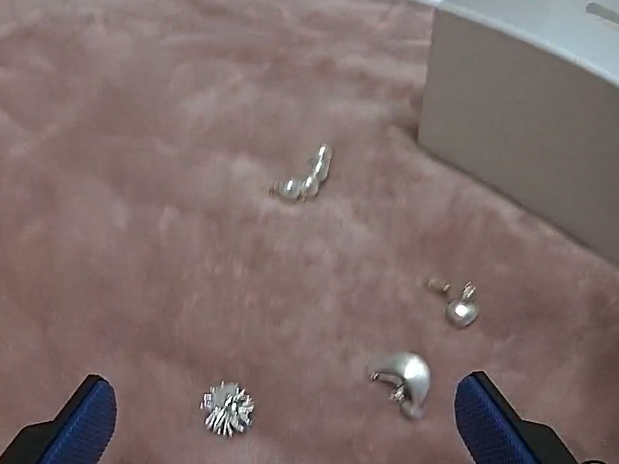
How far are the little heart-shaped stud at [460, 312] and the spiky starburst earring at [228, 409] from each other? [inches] About 4.2 inches, straight-line.
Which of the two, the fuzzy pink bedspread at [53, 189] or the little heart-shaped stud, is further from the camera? the fuzzy pink bedspread
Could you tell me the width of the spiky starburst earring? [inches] 0.7 inches
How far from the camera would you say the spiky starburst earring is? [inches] Close to 6.3 inches.
